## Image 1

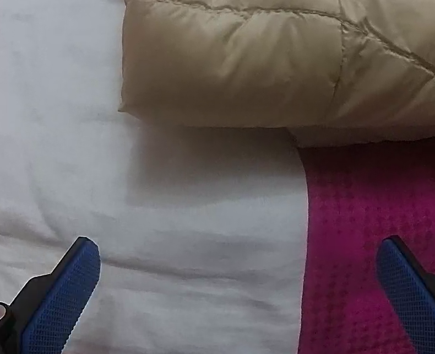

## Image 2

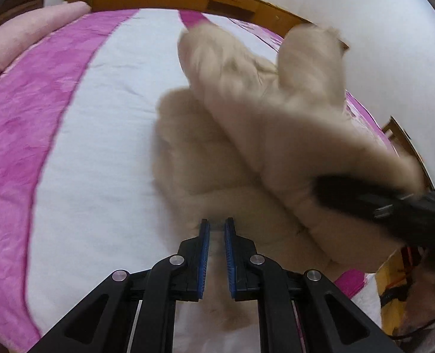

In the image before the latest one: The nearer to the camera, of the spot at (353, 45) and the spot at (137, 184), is the spot at (353, 45).
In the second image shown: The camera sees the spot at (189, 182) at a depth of 5 in.
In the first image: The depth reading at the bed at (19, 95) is 7 in.
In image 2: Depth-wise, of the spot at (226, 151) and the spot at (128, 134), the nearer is the spot at (226, 151).
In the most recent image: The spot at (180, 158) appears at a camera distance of 5 in.
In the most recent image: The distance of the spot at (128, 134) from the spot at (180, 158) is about 5 in.
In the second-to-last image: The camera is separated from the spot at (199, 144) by 6 in.
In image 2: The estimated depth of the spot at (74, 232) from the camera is 5 in.
